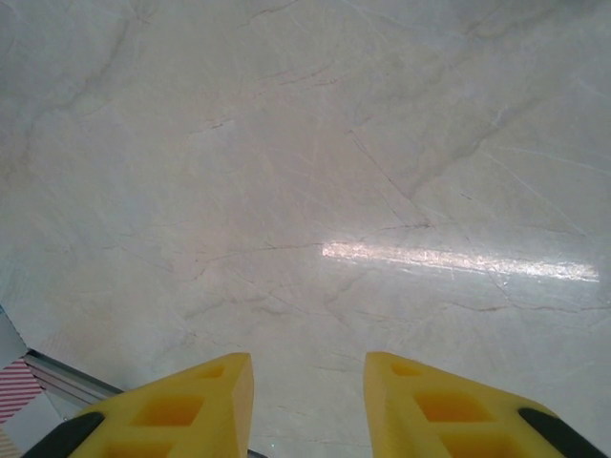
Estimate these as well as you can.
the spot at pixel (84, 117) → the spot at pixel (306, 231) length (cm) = 18.3
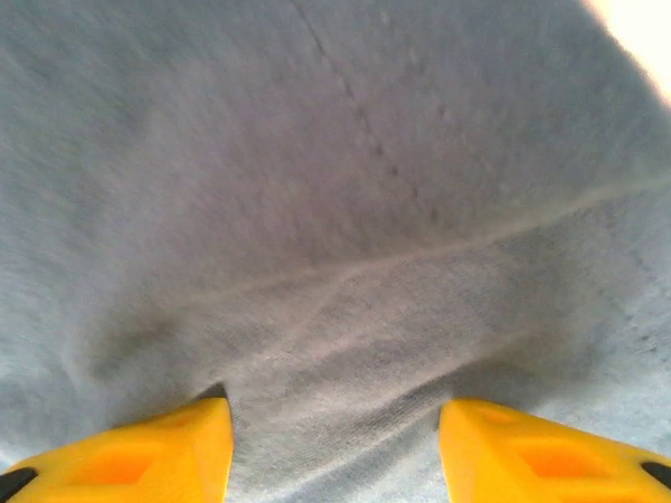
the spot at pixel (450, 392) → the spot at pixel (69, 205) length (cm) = 7.7
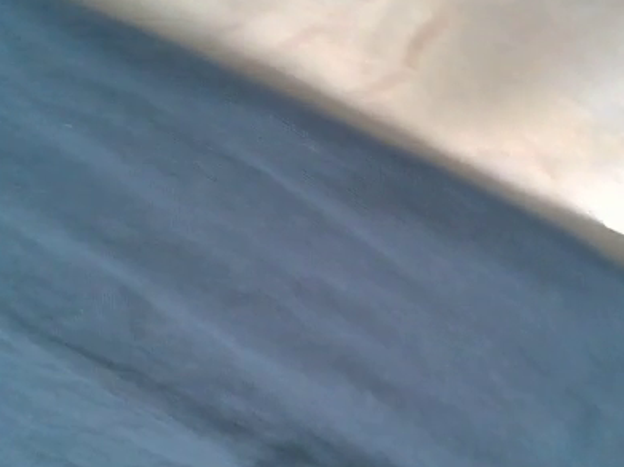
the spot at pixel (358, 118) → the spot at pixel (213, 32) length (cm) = 3.5
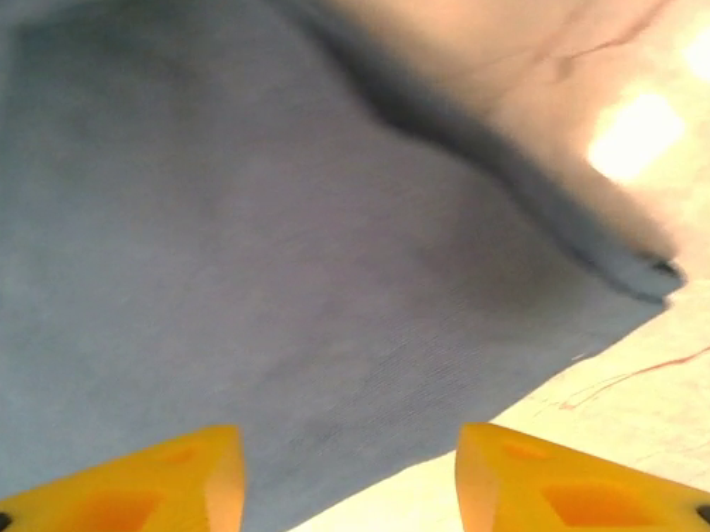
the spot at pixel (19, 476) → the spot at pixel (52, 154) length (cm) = 18.2
